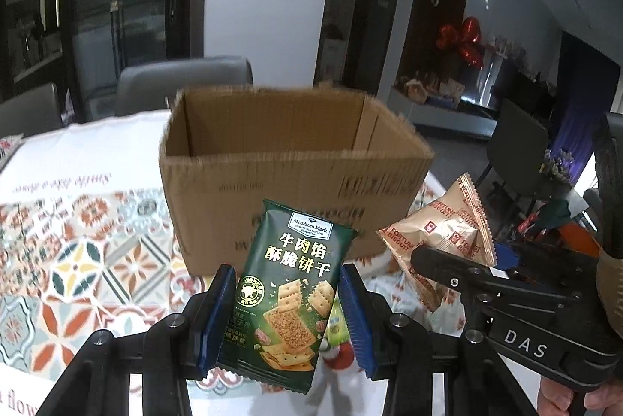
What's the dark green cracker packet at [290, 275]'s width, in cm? Maybe 4.3 cm.
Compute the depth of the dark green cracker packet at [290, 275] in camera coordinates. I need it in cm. About 11.4 cm from the camera.
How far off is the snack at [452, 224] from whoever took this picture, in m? Roughly 0.146 m.
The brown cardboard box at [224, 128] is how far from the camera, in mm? Close to 302 mm.
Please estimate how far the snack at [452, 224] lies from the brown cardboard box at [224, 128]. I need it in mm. ~262 mm
